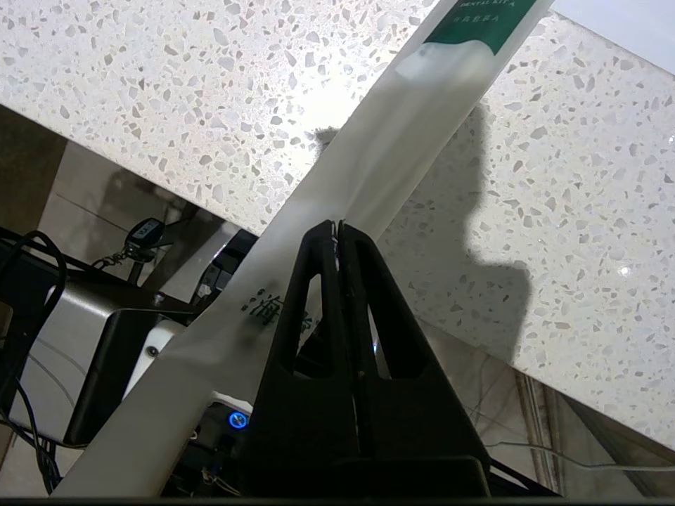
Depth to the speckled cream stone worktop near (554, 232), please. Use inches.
7.6 in
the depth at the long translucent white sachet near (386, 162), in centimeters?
14.2 cm
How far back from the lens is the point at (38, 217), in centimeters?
110.2 cm
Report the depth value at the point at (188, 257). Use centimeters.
86.5 cm
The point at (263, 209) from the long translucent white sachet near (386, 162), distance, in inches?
2.8 in
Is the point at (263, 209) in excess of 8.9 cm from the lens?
yes
